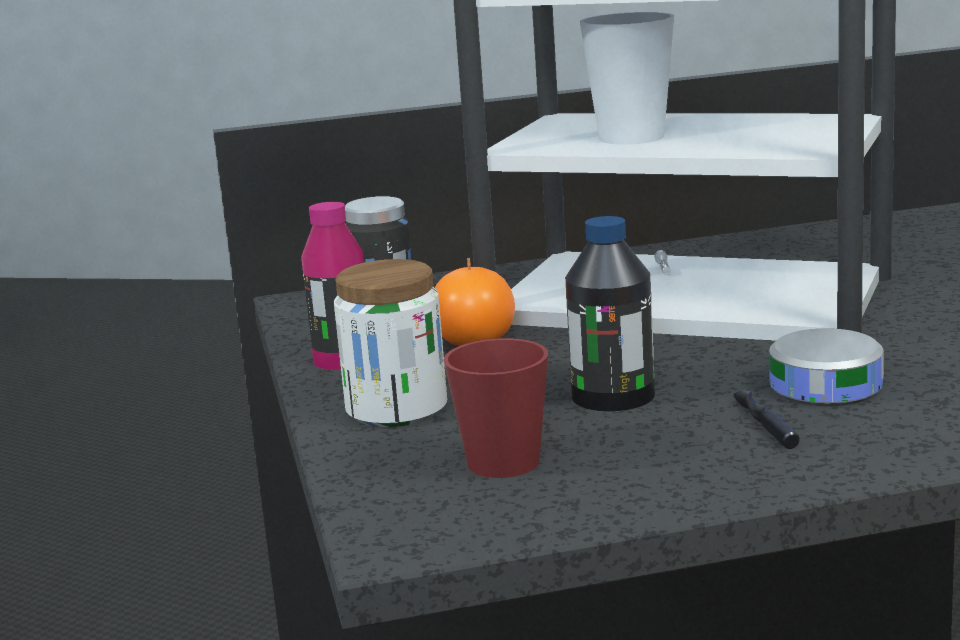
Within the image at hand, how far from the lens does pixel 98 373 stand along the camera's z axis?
4097 mm

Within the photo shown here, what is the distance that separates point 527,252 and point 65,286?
3.511 metres

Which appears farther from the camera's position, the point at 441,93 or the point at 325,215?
the point at 441,93

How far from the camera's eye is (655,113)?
50.39 inches

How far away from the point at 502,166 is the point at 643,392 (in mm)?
272

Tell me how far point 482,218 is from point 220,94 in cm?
355.5

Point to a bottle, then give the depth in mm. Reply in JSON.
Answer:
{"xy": [609, 322], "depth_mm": 1093}

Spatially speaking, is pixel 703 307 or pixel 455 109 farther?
pixel 455 109

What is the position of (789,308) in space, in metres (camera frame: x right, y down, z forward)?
(0.269, -0.010, 1.273)

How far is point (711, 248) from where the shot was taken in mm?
1517

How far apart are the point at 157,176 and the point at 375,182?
3.291 meters

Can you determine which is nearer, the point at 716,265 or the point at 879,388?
the point at 879,388

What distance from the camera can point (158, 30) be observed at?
4678mm

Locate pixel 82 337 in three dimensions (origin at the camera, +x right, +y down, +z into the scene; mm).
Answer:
(-1201, 53, 4420)

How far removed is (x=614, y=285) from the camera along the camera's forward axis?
1.085 m

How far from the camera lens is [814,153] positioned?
1199 millimetres

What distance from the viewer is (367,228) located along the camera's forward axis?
1.365m

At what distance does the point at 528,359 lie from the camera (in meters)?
1.038
